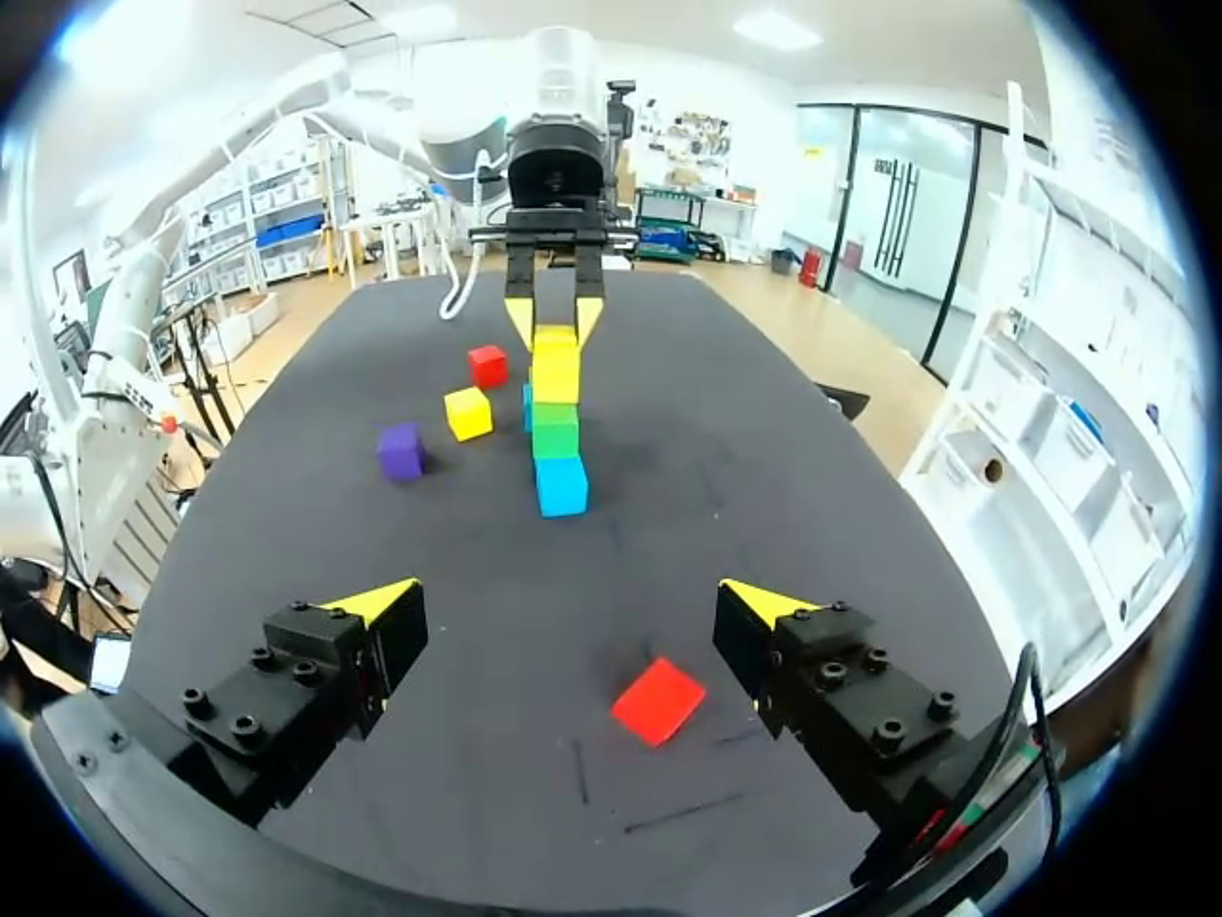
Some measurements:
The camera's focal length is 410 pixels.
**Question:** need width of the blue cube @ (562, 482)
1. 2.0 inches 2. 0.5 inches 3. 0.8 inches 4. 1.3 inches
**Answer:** 4.

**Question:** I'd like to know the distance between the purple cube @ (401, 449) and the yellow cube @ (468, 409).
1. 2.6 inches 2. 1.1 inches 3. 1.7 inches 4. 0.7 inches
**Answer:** 1.

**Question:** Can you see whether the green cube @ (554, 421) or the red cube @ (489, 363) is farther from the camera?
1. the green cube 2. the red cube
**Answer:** 2.

